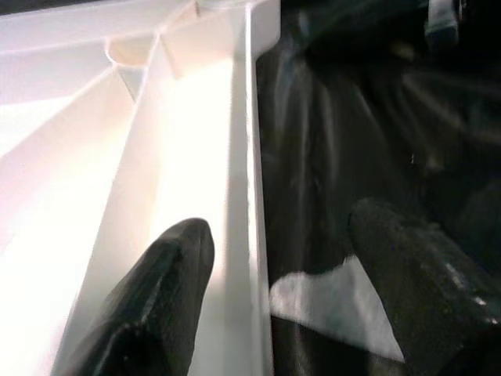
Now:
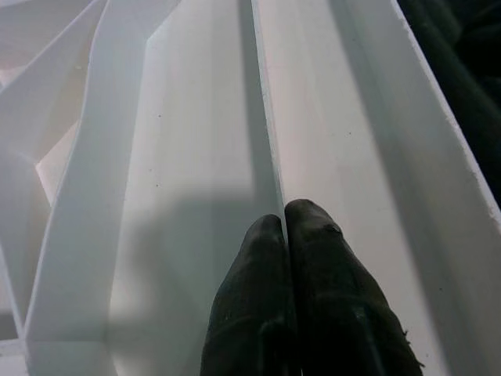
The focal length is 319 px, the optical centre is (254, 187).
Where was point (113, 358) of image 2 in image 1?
out of view
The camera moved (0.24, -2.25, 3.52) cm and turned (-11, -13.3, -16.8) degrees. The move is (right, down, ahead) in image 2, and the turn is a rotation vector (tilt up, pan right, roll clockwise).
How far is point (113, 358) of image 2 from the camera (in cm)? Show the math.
Match in image 1: out of view, so can't triangulate
Depth by eye ~ 10.9 cm
